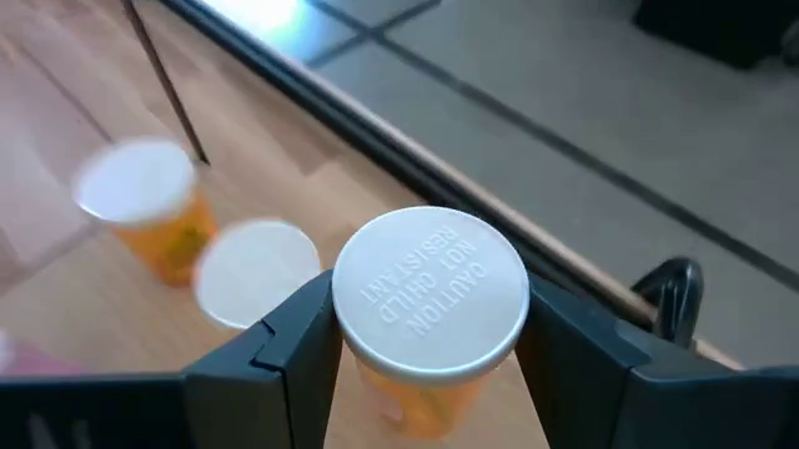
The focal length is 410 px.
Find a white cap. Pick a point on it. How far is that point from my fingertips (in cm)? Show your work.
Where the fingertips would meet: pixel (438, 296), depth ≈ 10.9 cm
White cap: pixel (431, 288), depth ≈ 9.2 cm
Ahead = object depth − fingertip depth = 9.2 − 10.9 = -1.7 cm
Right of the fingertips ≈ -0.3 cm
Down from the fingertips ≈ -0.5 cm
Straight-line distance = √(ahead² + right² + down²) = √((-1.7)² + (-0.3)² + (-0.5)²) = 1.8 cm
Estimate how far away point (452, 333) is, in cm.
8.6
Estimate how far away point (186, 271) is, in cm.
22.4
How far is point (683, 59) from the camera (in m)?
1.899
